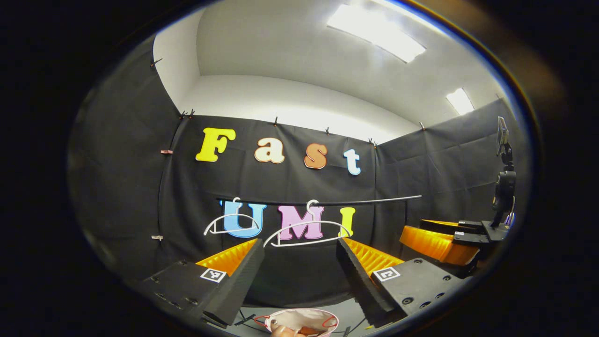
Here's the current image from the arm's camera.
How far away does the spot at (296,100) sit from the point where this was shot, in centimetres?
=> Its depth is about 193.6 cm.
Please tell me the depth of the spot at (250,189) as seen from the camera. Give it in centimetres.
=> I'd estimate 100.5 cm.
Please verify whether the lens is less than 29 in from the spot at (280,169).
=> No
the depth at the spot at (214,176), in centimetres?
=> Roughly 94.4 cm.
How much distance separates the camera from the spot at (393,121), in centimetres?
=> Estimated at 227.7 cm.
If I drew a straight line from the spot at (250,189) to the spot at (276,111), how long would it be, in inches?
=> ~51.6 in
